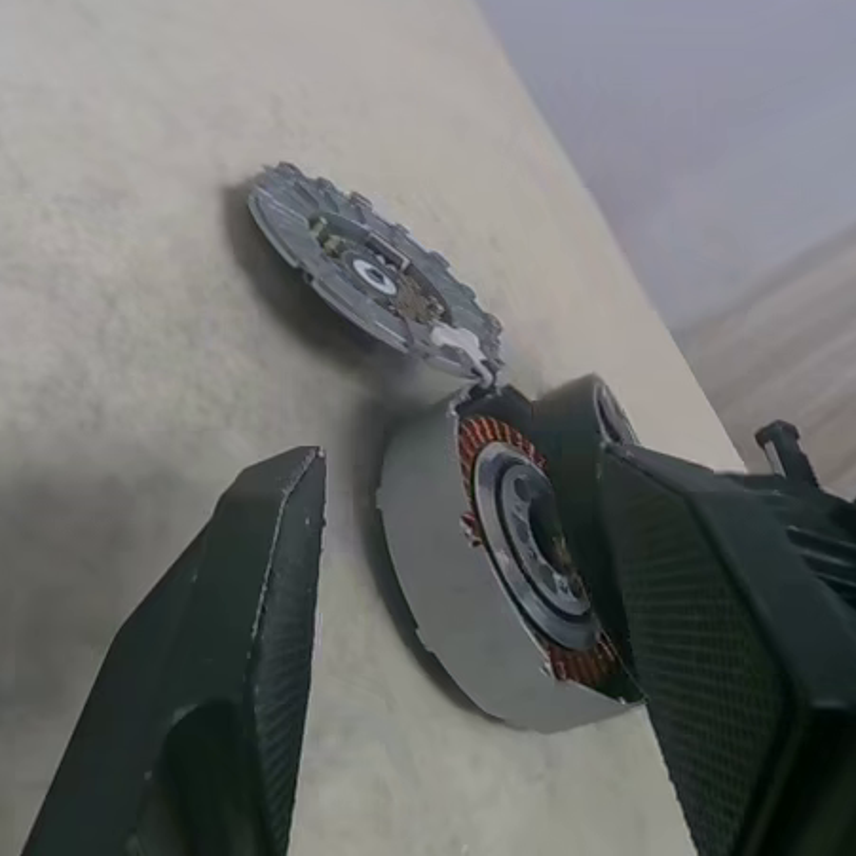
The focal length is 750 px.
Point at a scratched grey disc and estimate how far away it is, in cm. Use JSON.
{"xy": [393, 287], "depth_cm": 21.1}
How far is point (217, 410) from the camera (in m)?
0.151
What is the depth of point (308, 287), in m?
0.201
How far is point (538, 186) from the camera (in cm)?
48.0
